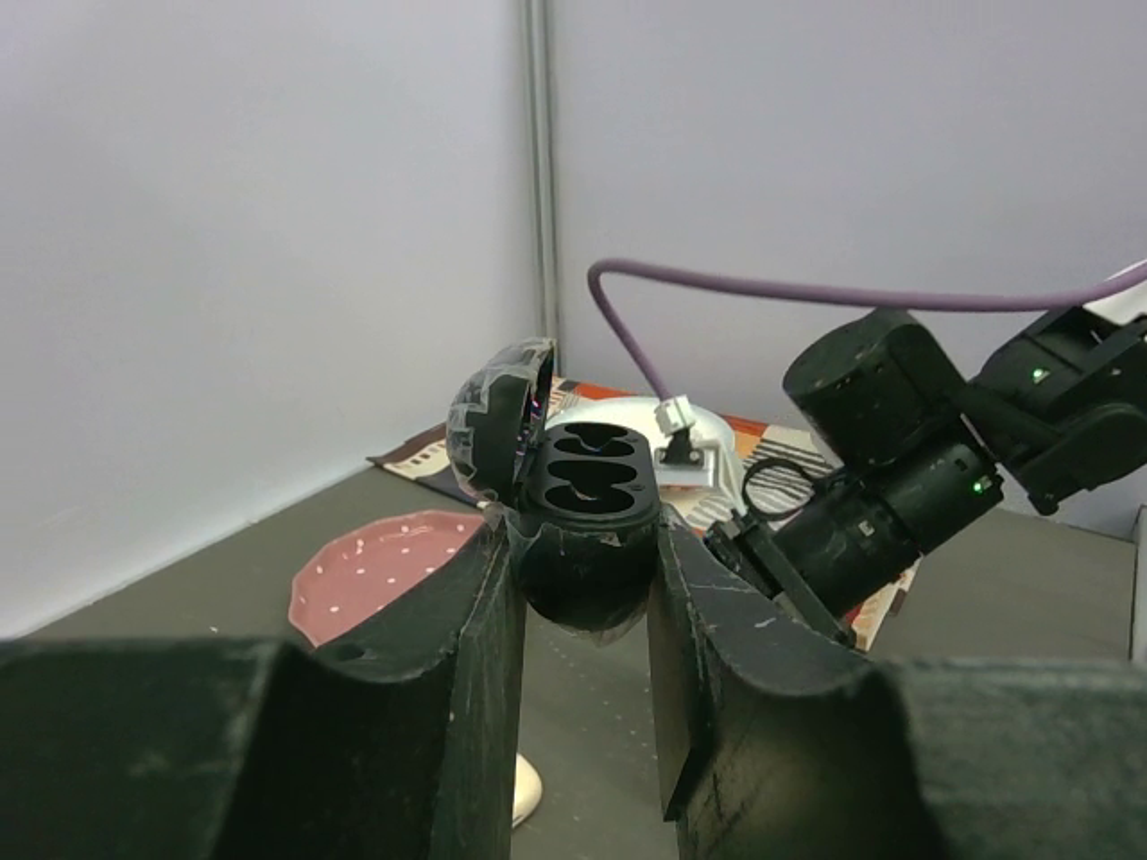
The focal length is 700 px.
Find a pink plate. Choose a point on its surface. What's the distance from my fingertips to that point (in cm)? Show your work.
Where the fingertips would meet: at (587, 521), depth ≈ 14.9 cm
Pink plate: at (377, 563), depth ≈ 61.3 cm
Ahead = object depth - fingertip depth = 61.3 - 14.9 = 46.4 cm
Right of the fingertips ≈ -18.1 cm
Down from the fingertips ≈ 9.7 cm
Distance = √(ahead² + right² + down²) = √(46.4² + (-18.1)² + 9.7²) = 50.7 cm
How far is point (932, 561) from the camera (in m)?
0.611
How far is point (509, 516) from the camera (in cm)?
12.1
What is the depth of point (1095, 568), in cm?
59.5
